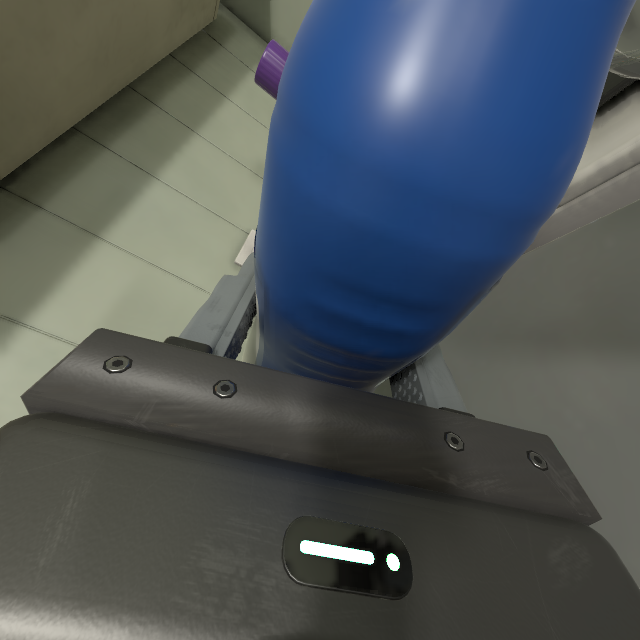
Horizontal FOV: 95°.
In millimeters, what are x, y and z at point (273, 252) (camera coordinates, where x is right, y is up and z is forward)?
(-10, 14, 62)

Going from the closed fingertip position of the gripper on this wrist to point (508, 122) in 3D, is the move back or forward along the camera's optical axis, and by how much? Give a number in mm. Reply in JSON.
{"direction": "back", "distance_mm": 114}

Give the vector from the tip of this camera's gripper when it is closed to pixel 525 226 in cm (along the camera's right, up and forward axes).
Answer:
(2.8, -0.1, -10.5)

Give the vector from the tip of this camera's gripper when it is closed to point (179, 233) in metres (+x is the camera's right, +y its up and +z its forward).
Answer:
(-0.235, 0.126, 0.329)

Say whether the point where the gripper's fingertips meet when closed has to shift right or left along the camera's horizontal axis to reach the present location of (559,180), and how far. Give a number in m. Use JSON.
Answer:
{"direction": "right", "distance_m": 0.031}

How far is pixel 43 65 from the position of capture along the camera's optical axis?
0.342 meters

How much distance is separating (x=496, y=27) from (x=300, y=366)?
0.074 m

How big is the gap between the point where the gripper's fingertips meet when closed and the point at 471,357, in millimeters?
152

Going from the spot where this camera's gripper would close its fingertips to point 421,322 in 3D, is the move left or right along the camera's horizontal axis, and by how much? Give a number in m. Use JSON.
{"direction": "right", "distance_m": 0.016}

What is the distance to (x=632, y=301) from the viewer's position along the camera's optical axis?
0.163 meters

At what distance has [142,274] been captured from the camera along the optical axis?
1.413 ft

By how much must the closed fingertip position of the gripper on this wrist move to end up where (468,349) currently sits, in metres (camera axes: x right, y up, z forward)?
(0.118, -0.040, 0.090)

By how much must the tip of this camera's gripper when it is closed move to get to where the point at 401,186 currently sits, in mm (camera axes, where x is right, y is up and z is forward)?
(7, 3, -110)

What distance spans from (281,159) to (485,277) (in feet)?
0.137

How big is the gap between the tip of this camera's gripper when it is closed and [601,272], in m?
0.175

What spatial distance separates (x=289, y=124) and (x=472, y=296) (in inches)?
1.77

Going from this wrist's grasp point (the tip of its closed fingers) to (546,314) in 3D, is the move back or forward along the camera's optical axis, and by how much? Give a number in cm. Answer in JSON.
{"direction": "forward", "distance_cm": 4.9}

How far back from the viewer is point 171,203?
19.31 inches

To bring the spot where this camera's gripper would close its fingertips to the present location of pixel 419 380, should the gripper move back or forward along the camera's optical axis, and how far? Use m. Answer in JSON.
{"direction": "back", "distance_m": 0.053}

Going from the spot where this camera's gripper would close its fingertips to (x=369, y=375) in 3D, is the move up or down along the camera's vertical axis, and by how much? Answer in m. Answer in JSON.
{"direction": "down", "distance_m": 0.031}
